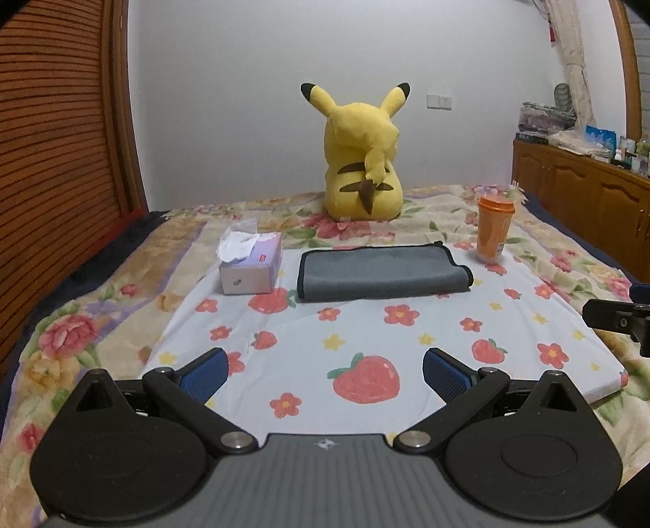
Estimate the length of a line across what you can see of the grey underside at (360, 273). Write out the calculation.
Physical size ≈ 28.2 cm
Endpoints: (302, 277), (463, 268)
Size in pixels = √((463 - 302)² + (277 - 268)²) = 161 px
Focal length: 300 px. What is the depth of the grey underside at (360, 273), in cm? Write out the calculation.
Depth = focal length · physical size / size in pixels = 300 · 28.2 / 161 = 52.5 cm
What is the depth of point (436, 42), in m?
1.36
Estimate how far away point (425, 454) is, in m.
0.06
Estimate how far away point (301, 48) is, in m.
1.38
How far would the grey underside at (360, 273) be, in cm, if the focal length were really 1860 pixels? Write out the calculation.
Depth = focal length · physical size / size in pixels = 1860 · 28.2 / 161 = 325.8 cm
